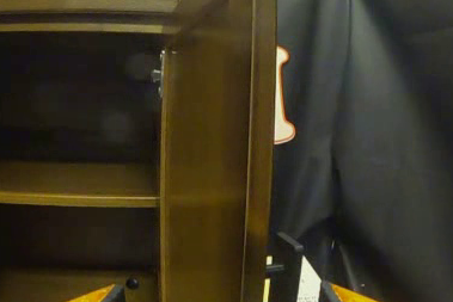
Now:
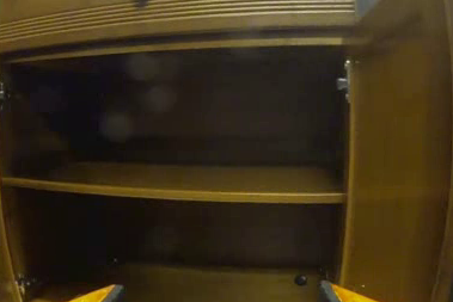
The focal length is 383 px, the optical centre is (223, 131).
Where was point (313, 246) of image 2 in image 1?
[142, 247]
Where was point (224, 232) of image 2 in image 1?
[47, 234]
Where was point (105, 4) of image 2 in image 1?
out of view
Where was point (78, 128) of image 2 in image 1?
out of view
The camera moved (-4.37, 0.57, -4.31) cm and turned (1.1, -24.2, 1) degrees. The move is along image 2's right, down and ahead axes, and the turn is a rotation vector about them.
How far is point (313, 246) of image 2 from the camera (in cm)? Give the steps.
In image 1: (142, 247)
Lens distortion: too large to triangulate
Estimated depth ≈ 89.6 cm
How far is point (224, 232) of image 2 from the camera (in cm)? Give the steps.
In image 1: (47, 234)
Lens distortion: too large to triangulate
Estimated depth ≈ 92.8 cm
